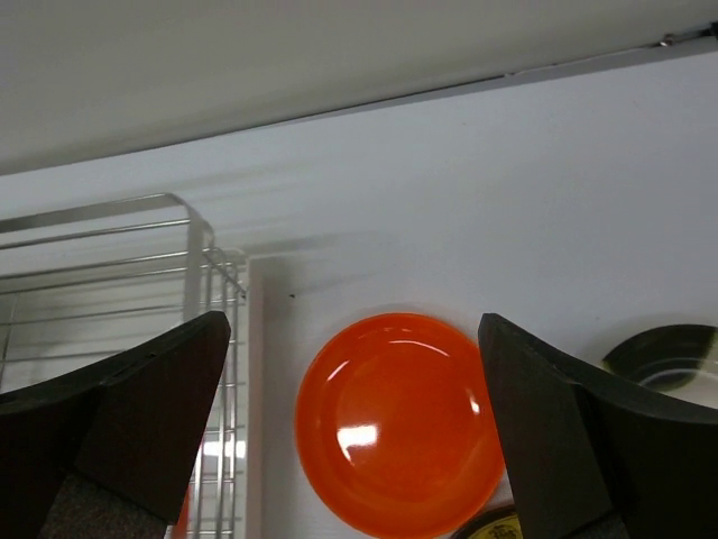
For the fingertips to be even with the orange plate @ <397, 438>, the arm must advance 2.6 centimeters.
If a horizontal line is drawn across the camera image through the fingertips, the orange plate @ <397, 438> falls below it.
